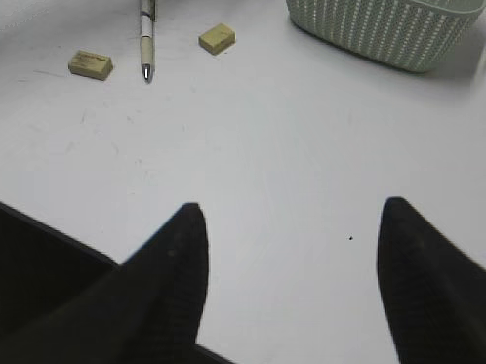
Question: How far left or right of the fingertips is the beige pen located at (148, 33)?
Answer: Left 5.5 inches.

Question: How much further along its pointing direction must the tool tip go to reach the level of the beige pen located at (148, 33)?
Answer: 14.9 inches.

